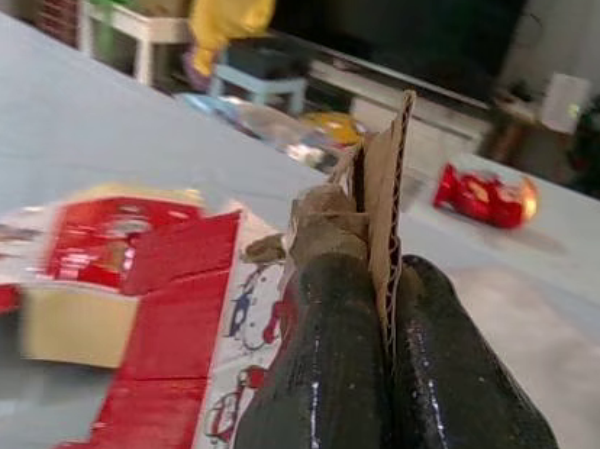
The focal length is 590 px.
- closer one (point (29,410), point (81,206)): Point (29,410)
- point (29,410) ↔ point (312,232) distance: 15.9 cm
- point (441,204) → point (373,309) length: 103.0 cm
